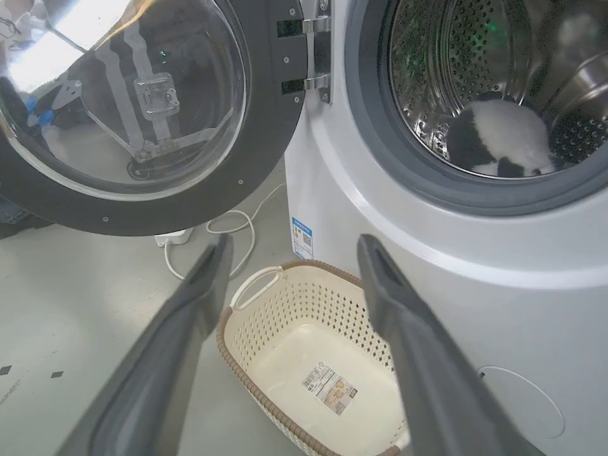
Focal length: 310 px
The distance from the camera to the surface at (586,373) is 33.0 centimetres.
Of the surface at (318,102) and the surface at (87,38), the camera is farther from the surface at (318,102).
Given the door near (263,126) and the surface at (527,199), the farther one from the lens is the door near (263,126).
